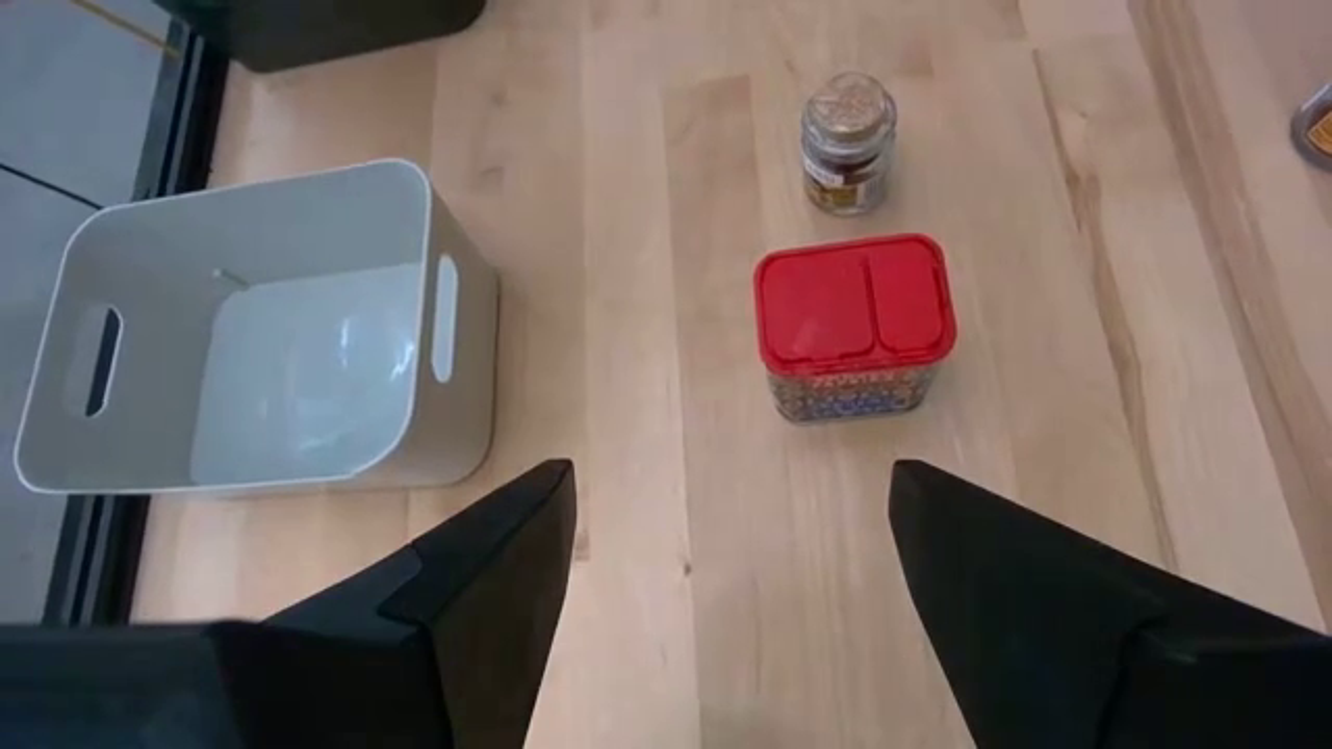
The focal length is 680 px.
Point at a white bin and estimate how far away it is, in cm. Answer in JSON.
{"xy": [298, 290], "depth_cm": 38.0}
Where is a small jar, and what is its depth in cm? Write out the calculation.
Position in the image: (848, 123)
Edges: (849, 73), (849, 213)
Size in the image = 213 - 73 = 140 px
Actual size: about 6.2 cm
Depth = focal length * actual size / size in the image = 680 * 6.2 / 140 = 30.1 cm
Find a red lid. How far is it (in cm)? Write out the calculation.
Position in the image: (854, 302)
Edges: (759, 316), (947, 296)
Size in the image = sqrt((947 - 759)^2 + (316 - 296)^2) = 189 px
Actual size: about 6.3 cm
Depth = focal length * actual size / size in the image = 680 * 6.3 / 189 = 22.7 cm
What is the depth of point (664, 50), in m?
0.379
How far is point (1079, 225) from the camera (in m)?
0.302
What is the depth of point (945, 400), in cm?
29.3
